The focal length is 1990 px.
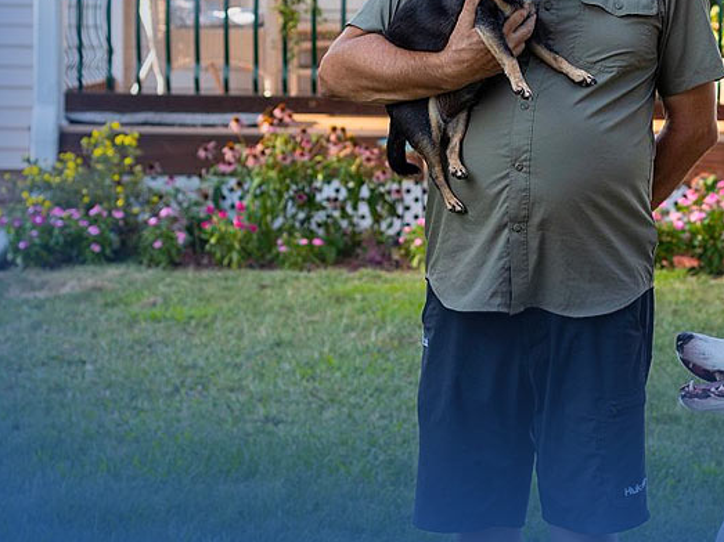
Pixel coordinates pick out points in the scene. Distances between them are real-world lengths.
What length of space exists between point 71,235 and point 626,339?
6482 mm

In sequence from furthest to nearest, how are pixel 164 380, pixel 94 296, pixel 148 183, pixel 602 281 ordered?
1. pixel 148 183
2. pixel 94 296
3. pixel 164 380
4. pixel 602 281

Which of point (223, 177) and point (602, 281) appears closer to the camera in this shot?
point (602, 281)

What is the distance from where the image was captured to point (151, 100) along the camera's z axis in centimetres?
1067

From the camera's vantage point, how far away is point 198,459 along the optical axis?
595 centimetres

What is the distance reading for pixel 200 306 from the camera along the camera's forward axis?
27.8 ft

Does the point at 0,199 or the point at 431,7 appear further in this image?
the point at 0,199

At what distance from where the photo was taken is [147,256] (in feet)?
31.9

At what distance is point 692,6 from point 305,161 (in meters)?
6.36

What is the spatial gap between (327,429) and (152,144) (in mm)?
4309

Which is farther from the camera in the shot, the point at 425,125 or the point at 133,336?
the point at 133,336

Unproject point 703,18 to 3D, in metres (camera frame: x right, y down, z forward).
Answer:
(0.62, -0.46, 3.66)

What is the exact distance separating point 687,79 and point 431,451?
32.8 inches

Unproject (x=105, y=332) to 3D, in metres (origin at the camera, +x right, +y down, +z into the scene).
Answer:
(-1.02, 0.25, 7.90)

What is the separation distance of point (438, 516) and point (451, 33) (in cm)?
90

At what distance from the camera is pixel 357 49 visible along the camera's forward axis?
369cm

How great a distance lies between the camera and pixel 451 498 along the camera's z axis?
147 inches

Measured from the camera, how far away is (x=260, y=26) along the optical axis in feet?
35.8

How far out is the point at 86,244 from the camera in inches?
387

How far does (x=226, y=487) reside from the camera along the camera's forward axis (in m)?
5.65

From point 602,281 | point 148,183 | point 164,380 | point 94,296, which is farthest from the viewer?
point 148,183

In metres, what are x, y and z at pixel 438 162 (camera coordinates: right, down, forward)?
(0.14, -0.20, 3.70)

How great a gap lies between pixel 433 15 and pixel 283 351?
4014 millimetres
